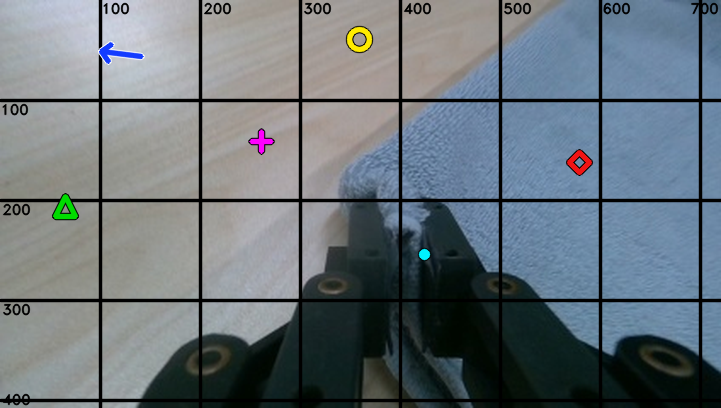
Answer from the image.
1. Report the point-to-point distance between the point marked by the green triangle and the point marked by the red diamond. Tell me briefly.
The distance is about 20.0 centimetres.
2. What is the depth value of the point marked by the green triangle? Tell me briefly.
The depth is 10.6 centimetres.
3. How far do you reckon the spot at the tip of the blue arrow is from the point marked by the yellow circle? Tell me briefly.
Around 11.0 centimetres.
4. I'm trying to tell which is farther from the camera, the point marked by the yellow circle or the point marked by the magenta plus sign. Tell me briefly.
It would be the point marked by the yellow circle.
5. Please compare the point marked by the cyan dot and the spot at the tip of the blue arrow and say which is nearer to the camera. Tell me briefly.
The point marked by the cyan dot is nearer.
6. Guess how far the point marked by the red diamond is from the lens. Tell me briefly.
17.2 centimetres from the camera.
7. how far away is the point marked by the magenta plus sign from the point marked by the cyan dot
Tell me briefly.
8.0 centimetres or so.
